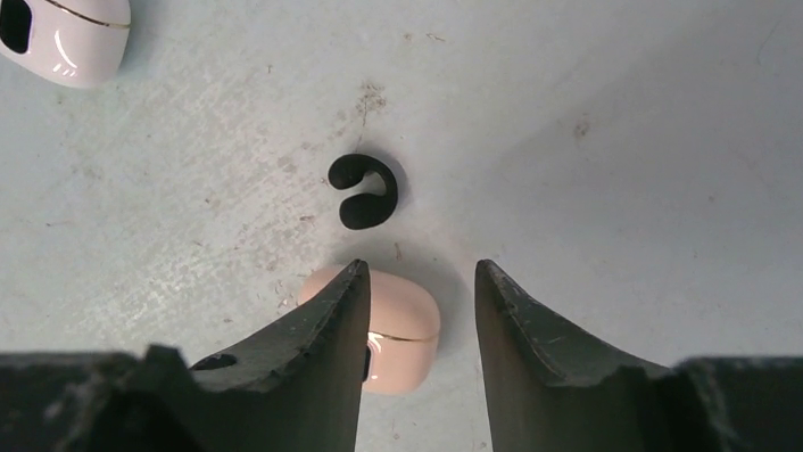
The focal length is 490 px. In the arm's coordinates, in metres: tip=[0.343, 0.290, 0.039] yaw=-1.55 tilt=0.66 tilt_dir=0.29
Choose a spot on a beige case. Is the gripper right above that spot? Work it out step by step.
Beige case: pixel (403, 326)
Where the gripper would land: (438, 238)
Offset right in the picture ~ -0.008 m
Offset up in the picture ~ -0.025 m
Picture right, in the arm's axes = (cos(yaw), sin(yaw)) = (cos(-1.55), sin(-1.55)) = (0.021, -1.000)
Picture up, in the arm's axes = (-sin(yaw), cos(yaw)) = (1.000, 0.021)
Move = offset right * picture right + offset up * picture up = -0.008 * (0.021, -1.000) + (-0.025) * (1.000, 0.021) = (-0.025, 0.007) m
Target = tip + move = (0.343, 0.290) + (-0.025, 0.007) = (0.318, 0.297) m
Length of the move = sqrt((-0.025)**2 + 0.007**2) = 0.026 m
Lined up (within 0.02 m)? 0.026 >= 0.02, so no
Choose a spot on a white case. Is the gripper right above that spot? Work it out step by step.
White case: pixel (61, 32)
Where the gripper would land: (438, 238)
Offset right in the picture ~ -0.121 m
Offset up in the picture ~ 0.074 m
Picture right, in the arm's axes = (cos(yaw), sin(yaw)) = (cos(-1.55), sin(-1.55)) = (0.021, -1.000)
Picture up, in the arm's axes = (-sin(yaw), cos(yaw)) = (1.000, 0.021)
Move = offset right * picture right + offset up * picture up = -0.121 * (0.021, -1.000) + 0.074 * (1.000, 0.021) = (0.071, 0.123) m
Target = tip + move = (0.343, 0.290) + (0.071, 0.123) = (0.414, 0.413) m
Length of the move = sqrt(0.071**2 + 0.123**2) = 0.142 m
Lined up (within 0.02 m)? 0.142 >= 0.02, so no
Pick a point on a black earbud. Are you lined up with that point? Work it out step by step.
Black earbud: pixel (366, 210)
Where the gripper would land: (438, 238)
Offset right in the picture ~ -0.024 m
Offset up in the picture ~ 0.011 m
Picture right, in the arm's axes = (cos(yaw), sin(yaw)) = (cos(-1.55), sin(-1.55)) = (0.021, -1.000)
Picture up, in the arm's axes = (-sin(yaw), cos(yaw)) = (1.000, 0.021)
Move = offset right * picture right + offset up * picture up = -0.024 * (0.021, -1.000) + 0.011 * (1.000, 0.021) = (0.010, 0.024) m
Target = tip + move = (0.343, 0.290) + (0.010, 0.024) = (0.353, 0.314) m
Length of the move = sqrt(0.010**2 + 0.024**2) = 0.026 m
Lined up (within 0.02 m)? 0.026 >= 0.02, so no
